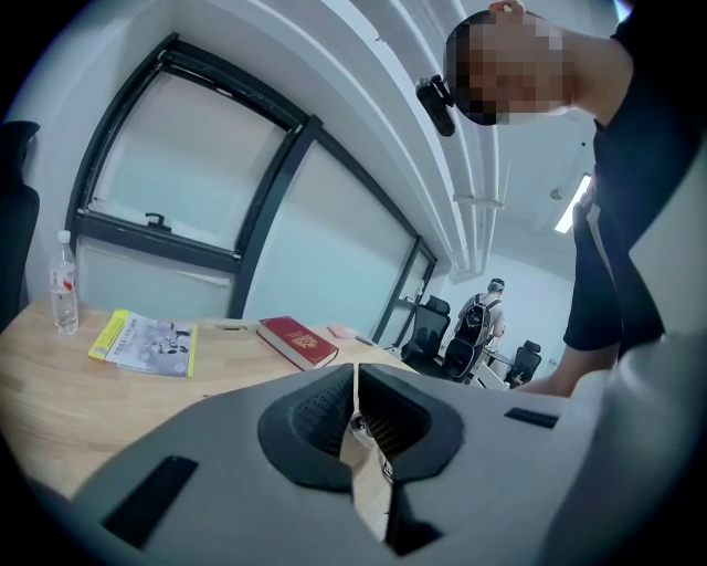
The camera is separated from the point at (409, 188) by 1.131 metres.
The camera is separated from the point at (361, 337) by 0.907 metres.
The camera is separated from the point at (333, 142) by 0.859 metres.
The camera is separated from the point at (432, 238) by 1.938 metres.
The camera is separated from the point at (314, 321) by 1.335 metres.
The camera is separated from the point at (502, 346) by 2.452 metres.
